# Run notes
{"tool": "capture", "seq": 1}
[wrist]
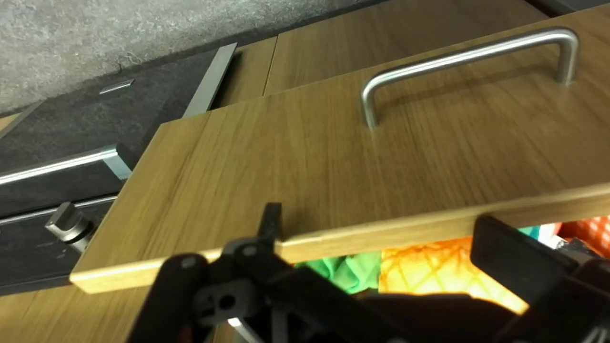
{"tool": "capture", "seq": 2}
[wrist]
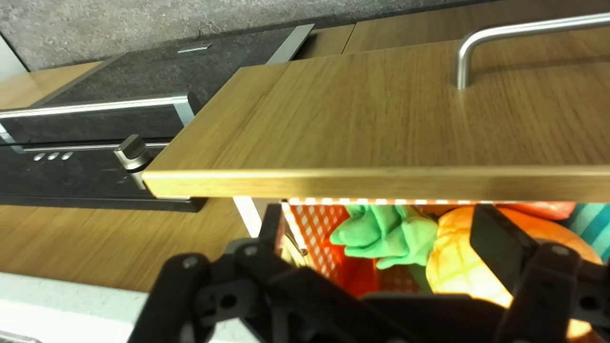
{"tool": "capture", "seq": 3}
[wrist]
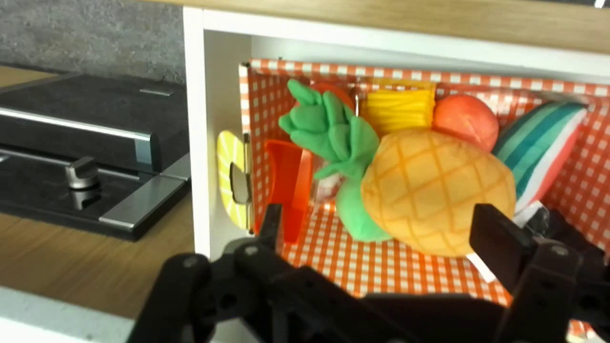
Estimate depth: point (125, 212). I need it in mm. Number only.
429

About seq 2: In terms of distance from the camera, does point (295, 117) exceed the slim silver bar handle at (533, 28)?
yes

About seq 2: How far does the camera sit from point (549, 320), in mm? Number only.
78

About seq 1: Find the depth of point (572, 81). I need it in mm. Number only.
183

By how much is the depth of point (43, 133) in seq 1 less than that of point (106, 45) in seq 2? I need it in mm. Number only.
387

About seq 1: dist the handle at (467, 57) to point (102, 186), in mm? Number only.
481

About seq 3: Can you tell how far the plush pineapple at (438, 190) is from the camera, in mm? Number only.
216

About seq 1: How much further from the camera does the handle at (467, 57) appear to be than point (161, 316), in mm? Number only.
91

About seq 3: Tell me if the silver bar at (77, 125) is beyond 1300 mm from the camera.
no

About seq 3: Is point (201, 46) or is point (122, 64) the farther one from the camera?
point (122, 64)

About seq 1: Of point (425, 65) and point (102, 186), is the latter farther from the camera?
yes

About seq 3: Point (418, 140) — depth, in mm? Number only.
230

